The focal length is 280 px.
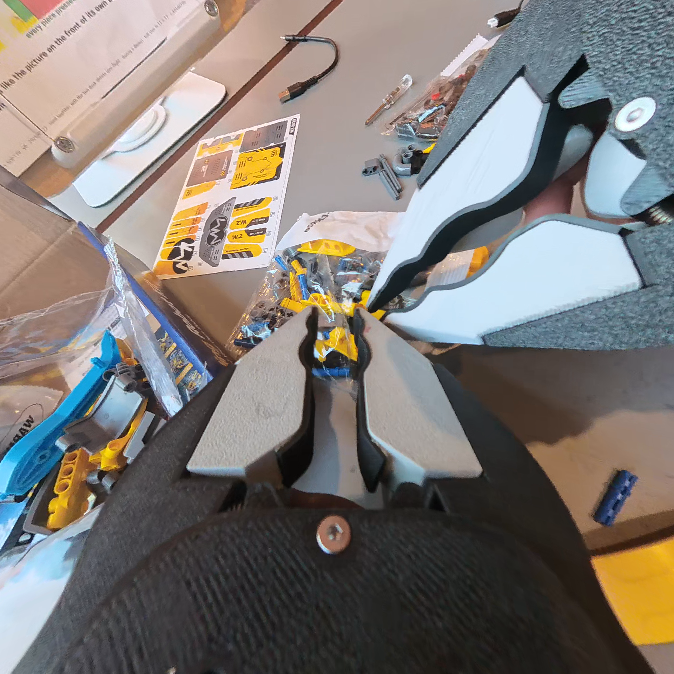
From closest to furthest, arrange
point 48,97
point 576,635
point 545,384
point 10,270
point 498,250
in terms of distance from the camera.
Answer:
point 576,635
point 498,250
point 545,384
point 10,270
point 48,97

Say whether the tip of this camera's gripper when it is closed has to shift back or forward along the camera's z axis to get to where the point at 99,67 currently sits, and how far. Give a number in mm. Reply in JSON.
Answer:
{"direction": "forward", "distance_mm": 96}

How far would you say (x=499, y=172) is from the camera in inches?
3.34

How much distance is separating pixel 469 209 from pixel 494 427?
69 mm

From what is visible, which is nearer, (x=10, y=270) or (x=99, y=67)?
(x=10, y=270)

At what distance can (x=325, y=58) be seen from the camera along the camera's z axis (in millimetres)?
323

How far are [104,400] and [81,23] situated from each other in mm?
320

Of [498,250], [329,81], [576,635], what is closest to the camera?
[576,635]

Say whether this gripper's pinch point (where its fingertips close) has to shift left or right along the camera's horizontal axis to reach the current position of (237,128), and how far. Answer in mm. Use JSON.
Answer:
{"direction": "left", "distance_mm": 112}

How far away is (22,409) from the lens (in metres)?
0.16

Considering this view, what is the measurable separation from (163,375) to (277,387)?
89 millimetres

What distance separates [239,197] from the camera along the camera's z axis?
0.894ft

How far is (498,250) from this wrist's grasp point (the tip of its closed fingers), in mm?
83

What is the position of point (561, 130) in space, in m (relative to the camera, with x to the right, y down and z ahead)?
(0.063, -0.058, 0.079)

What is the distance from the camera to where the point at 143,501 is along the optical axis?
0.06 meters

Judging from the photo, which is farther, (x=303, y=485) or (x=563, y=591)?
(x=303, y=485)

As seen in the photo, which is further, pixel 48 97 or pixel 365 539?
pixel 48 97

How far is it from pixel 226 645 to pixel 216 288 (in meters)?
0.23

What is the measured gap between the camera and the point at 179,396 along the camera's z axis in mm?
138

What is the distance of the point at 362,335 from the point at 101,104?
0.32m

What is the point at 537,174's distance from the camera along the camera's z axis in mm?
81

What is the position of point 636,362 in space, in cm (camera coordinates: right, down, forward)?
(14.4, 1.2, 13.6)

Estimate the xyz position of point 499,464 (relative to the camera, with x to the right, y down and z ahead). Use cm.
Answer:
(3.7, 2.9, 6.5)

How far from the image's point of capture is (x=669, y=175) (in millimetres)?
55

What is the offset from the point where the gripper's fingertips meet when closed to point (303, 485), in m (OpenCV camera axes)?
(-0.019, 0.098, 0.006)

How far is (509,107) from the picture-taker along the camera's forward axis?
0.265 feet

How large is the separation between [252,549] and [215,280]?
0.744 ft
